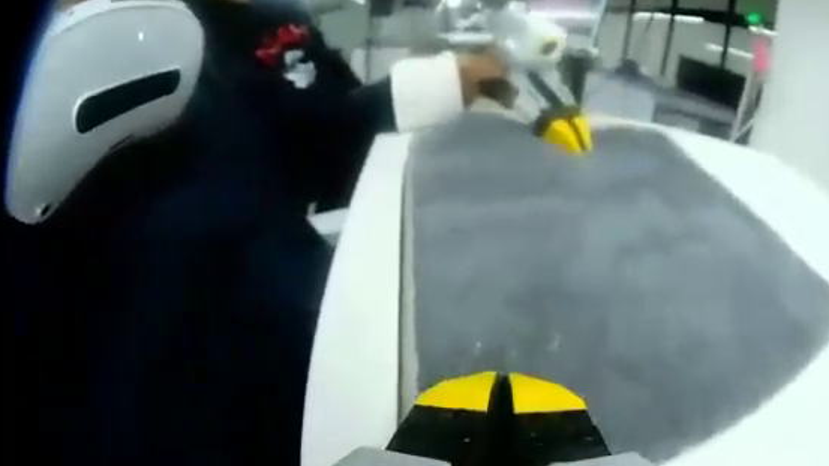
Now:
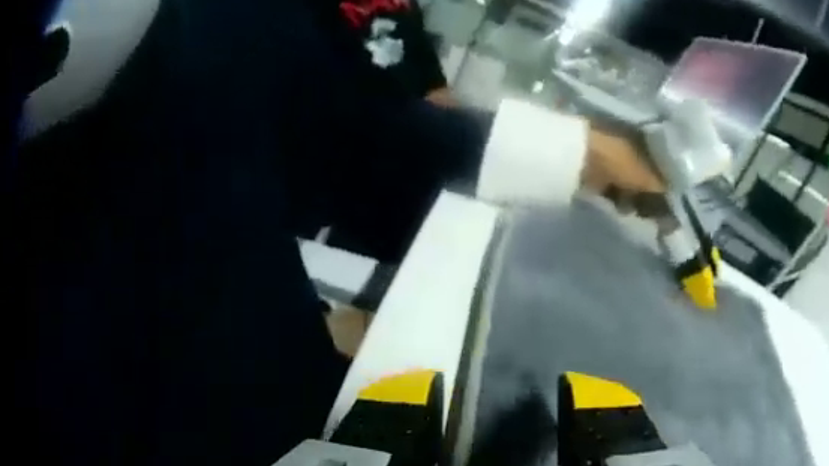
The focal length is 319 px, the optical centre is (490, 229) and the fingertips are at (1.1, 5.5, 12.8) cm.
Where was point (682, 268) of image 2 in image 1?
[537, 125]
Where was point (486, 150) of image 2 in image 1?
[392, 100]
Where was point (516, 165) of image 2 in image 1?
[414, 101]
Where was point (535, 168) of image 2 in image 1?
[427, 97]
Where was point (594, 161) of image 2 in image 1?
[465, 77]
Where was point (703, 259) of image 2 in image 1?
[554, 113]
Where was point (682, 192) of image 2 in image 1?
[526, 70]
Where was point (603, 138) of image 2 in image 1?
[465, 60]
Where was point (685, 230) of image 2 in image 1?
[526, 95]
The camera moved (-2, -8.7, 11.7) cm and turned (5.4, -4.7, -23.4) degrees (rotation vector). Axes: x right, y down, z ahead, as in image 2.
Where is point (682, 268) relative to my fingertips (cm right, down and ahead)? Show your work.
In image 1: (537, 125)
Lens distortion: too large to triangulate
Estimated depth ≈ 25.7 cm
Right of the camera ≈ 17.9 cm
Down from the camera ≈ 3.7 cm
Offset = (right, down, depth) - fingertips = (17.9, 3.7, 25.7) - (1.1, 5.5, 12.8) = (16.8, -1.8, 12.9) cm
Between the fingers? no
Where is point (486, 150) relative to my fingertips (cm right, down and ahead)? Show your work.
In image 1: (392, 100)
Lens distortion: too large to triangulate
Estimated depth ≈ 24.8 cm
Right of the camera ≈ -0.4 cm
Down from the camera ≈ -6.3 cm
Offset = (right, down, depth) - fingertips = (-0.4, -6.3, 24.8) - (1.1, 5.5, 12.8) = (-1.5, -11.8, 12.0) cm
Between the fingers? no
